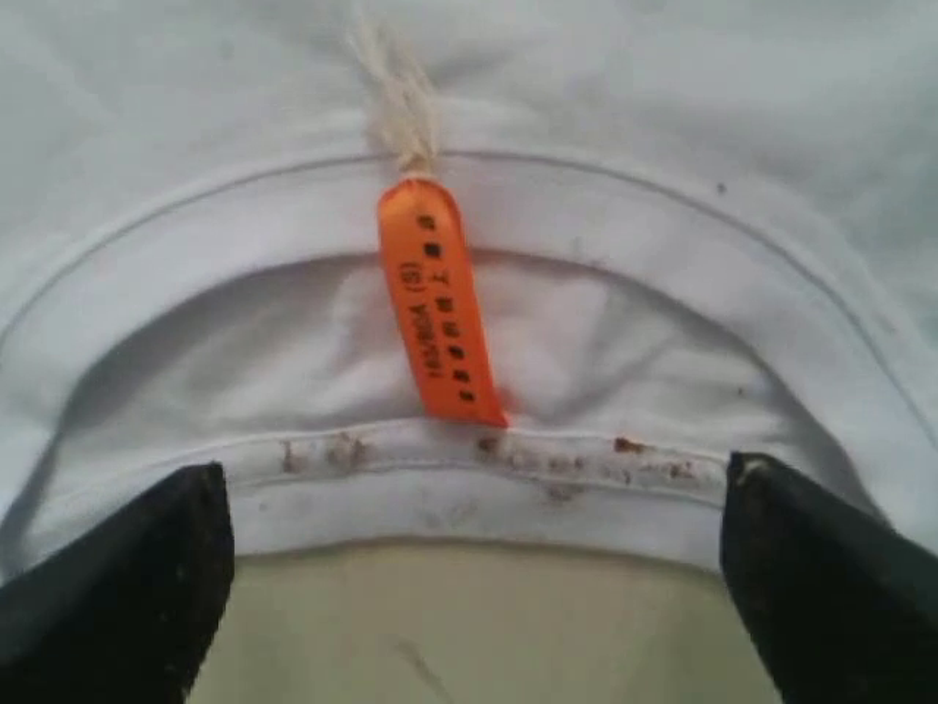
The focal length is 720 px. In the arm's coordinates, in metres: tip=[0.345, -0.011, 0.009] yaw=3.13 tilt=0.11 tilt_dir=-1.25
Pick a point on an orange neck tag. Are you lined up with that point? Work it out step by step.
Orange neck tag: at (436, 304)
Spot straight below the gripper: (478, 459)
Offset right in the image ≈ -0.006 m
Offset up in the image ≈ 0.033 m
Image right, in the arm's axes = (cos(yaw), sin(yaw)) = (cos(3.13), sin(3.13)) = (-1.000, 0.012)
Image up, in the arm's axes = (-sin(yaw), cos(yaw)) = (-0.012, -1.000)
Move = offset right × image right + offset up × image up = -0.006 × (-1.000, 0.012) + 0.033 × (-0.012, -1.000) = (0.006, -0.033) m
Goal = tip + move = (0.345, -0.011) + (0.006, -0.033) = (0.351, -0.044) m
Distance to move = √(0.006² + (-0.033)²) = 0.034 m
Lined up (within 0.02 m)? 0.034 ≥ 0.02, so no
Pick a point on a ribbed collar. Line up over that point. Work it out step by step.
Ribbed collar: at (484, 475)
Spot straight below the gripper: (478, 459)
Offset right in the image ≈ 0.001 m
Offset up in the image ≈ -0.004 m
Image right, in the arm's axes = (cos(yaw), sin(yaw)) = (cos(3.13), sin(3.13)) = (-1.000, 0.012)
Image up, in the arm's axes = (-sin(yaw), cos(yaw)) = (-0.012, -1.000)
Move = offset right × image right + offset up × image up = 0.001 × (-1.000, 0.012) + (-0.004) × (-0.012, -1.000) = (-0.001, 0.004) m
Goal = tip + move = (0.345, -0.011) + (-0.001, 0.004) = (0.344, -0.007) m
Distance to move = √((-0.001)² + 0.004²) = 0.004 m
Lined up before the move (within 0.02 m)? 0.004 < 0.02, so yes
